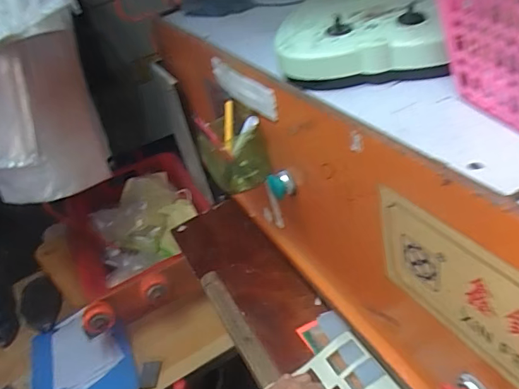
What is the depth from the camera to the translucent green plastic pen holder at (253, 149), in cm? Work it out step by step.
Edges: (221, 116), (249, 189)
Actual span across the view: about 11.7 cm
Apparent span = sqrt((249 - 221)^2 + (189 - 116)^2) = 78 px
Focal length: about 450 px
Distance = focal length * actual span / apparent span = 450 * 11.7 / 78 = 67.5 cm
